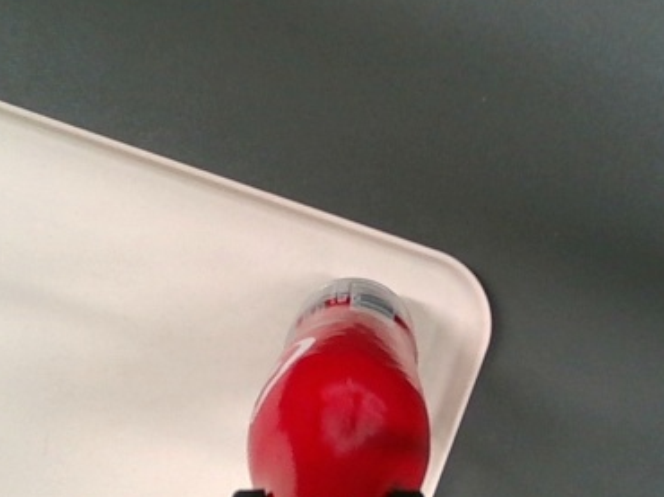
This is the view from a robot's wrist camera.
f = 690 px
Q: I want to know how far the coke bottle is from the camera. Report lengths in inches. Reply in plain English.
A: The depth is 6 in.
